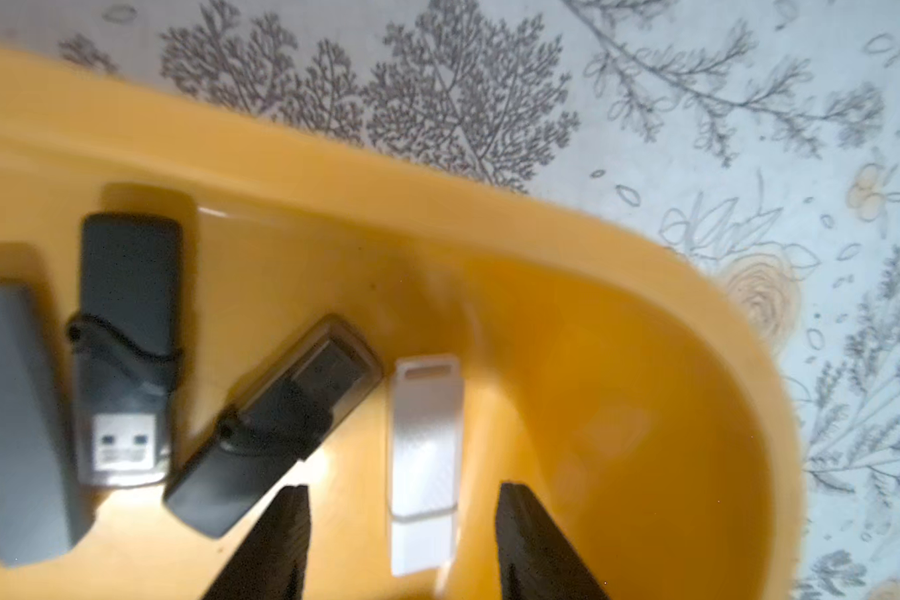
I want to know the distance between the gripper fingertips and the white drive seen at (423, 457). 1.6 cm
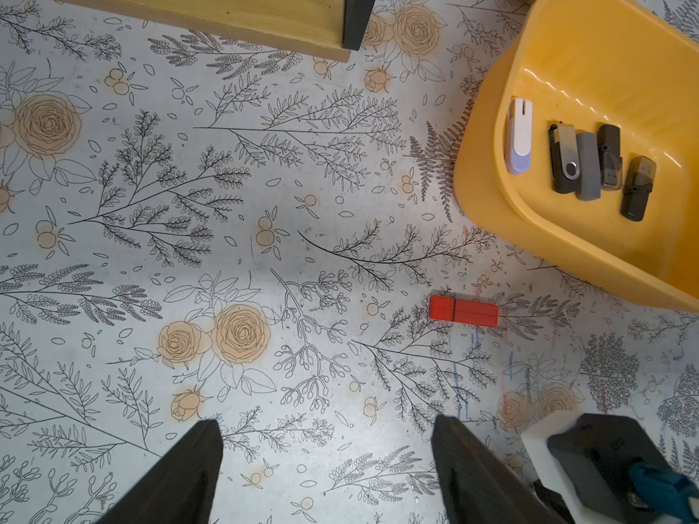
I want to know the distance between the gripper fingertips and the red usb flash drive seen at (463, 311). 17.1 cm
